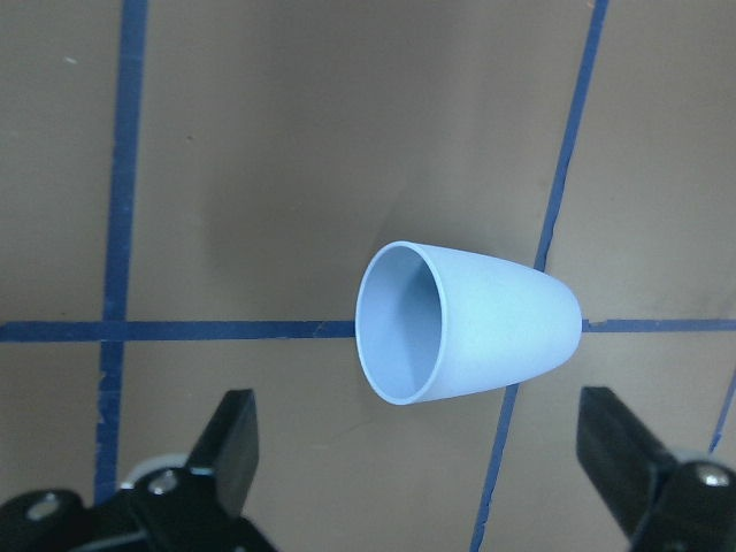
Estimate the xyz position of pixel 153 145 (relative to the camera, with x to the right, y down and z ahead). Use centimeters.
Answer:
(-9.7, -5.6, 23.3)

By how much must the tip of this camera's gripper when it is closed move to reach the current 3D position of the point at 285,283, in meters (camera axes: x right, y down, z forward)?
(-0.058, -0.034, 0.115)

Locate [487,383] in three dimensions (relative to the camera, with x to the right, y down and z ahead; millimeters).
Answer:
(52, 52, 258)

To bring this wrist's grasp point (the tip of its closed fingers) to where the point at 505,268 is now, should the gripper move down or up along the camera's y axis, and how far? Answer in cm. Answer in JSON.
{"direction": "up", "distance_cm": 4.1}

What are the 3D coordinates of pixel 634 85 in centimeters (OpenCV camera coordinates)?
(15.8, -11.6, 33.1)

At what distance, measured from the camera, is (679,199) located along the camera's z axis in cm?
37.3

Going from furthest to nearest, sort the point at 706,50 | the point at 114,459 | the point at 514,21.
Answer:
the point at 706,50, the point at 514,21, the point at 114,459

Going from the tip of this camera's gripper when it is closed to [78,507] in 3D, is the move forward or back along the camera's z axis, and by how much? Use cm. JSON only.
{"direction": "back", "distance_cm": 6.0}

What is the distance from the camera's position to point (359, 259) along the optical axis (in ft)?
0.941

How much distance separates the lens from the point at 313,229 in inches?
10.71

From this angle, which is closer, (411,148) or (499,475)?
(411,148)

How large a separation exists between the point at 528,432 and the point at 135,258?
0.278 metres

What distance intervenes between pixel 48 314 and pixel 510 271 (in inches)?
8.34

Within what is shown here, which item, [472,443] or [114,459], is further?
[472,443]

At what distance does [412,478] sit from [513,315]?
15.0 centimetres

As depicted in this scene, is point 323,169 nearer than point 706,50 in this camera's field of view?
Yes

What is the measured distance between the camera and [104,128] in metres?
0.224

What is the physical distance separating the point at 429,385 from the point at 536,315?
68 mm

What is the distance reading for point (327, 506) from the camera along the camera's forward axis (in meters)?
0.321

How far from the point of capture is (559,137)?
1.043 feet

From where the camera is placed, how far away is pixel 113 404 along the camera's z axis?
25.5 cm

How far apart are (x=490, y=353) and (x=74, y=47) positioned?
215 mm

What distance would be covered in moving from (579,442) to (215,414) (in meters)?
0.095

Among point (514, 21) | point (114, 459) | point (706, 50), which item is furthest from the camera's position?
point (706, 50)

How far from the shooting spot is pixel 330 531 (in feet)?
1.074

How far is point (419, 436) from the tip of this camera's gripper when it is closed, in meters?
0.188

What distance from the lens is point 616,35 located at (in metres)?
0.315
